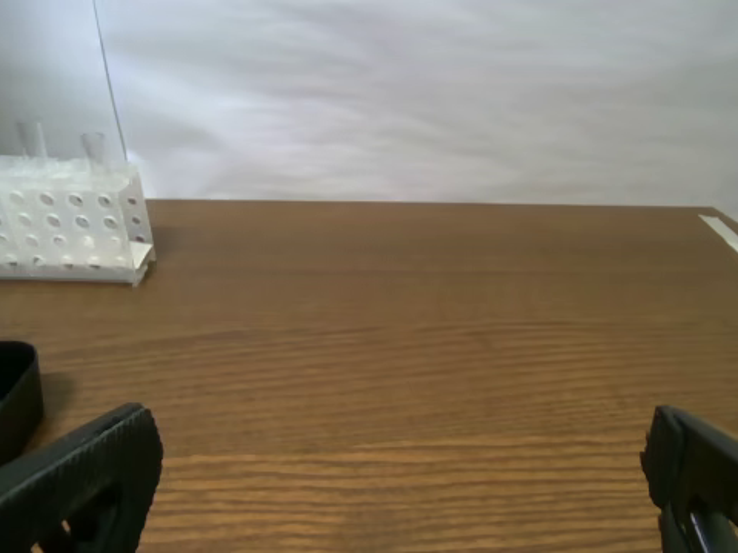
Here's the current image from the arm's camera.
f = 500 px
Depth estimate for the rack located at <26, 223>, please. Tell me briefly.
422 millimetres from the camera.

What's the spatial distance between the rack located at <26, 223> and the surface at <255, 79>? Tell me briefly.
About 266 millimetres apart.

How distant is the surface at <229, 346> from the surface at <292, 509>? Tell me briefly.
Looks like 151 millimetres.

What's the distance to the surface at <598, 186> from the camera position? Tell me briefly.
Approximately 652 millimetres.

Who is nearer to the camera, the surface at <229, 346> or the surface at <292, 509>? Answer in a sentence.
The surface at <292, 509> is nearer.

